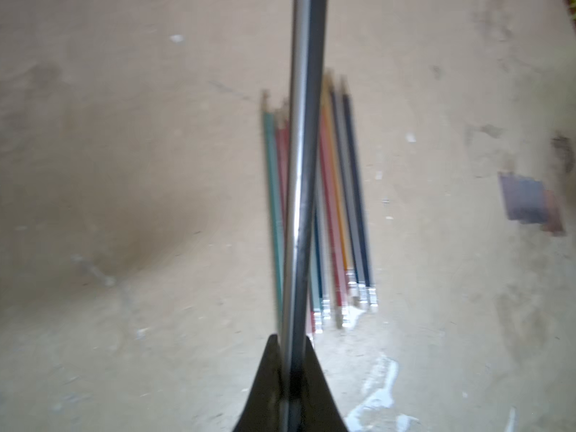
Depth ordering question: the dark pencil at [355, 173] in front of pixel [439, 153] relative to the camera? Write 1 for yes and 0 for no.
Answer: 1
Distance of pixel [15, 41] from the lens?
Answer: 13.8 centimetres.
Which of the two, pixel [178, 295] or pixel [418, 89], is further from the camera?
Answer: Pixel [418, 89].
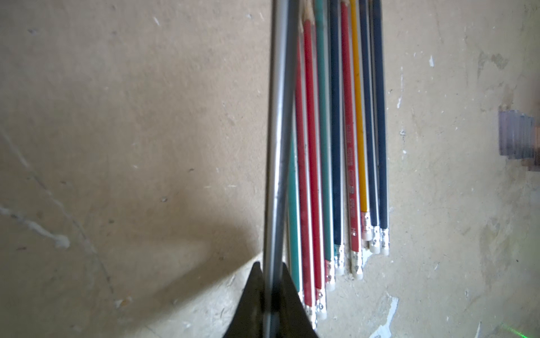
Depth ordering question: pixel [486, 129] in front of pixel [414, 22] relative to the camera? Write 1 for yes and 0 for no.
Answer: 0
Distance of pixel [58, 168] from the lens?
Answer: 7.5 centimetres.
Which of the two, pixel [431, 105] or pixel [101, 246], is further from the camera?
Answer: Pixel [431, 105].
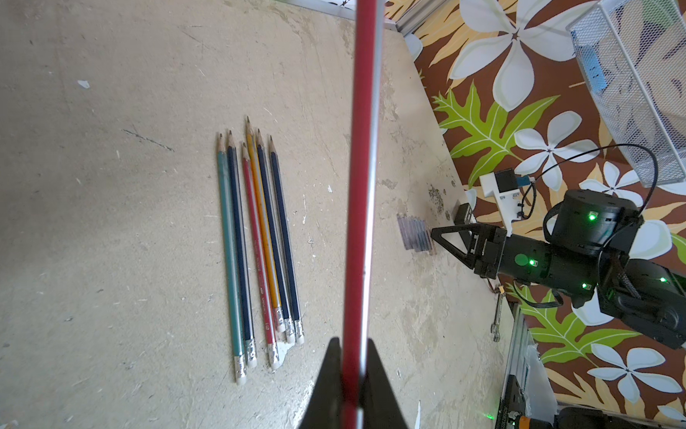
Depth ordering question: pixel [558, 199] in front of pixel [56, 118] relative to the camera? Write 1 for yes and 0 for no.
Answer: 0
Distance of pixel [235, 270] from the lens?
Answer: 21.1 centimetres.
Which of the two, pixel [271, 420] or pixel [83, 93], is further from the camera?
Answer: Pixel [271, 420].
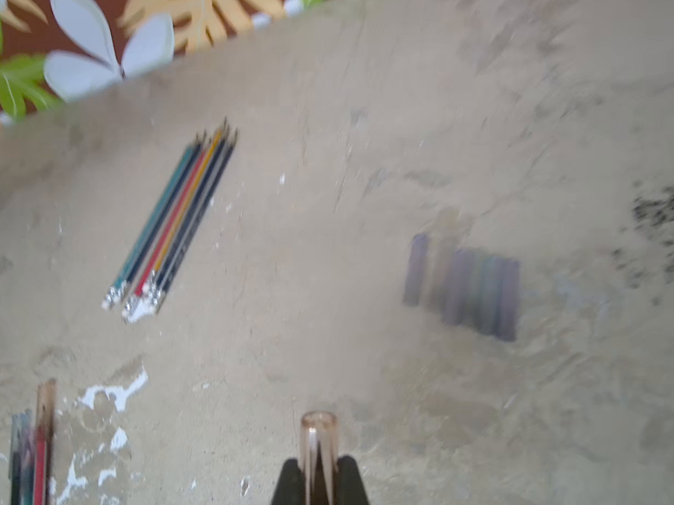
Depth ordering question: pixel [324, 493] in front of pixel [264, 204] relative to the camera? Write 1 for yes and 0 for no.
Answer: 1
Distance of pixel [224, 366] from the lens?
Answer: 26.1 centimetres.
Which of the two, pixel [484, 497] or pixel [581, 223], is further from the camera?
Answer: Pixel [581, 223].
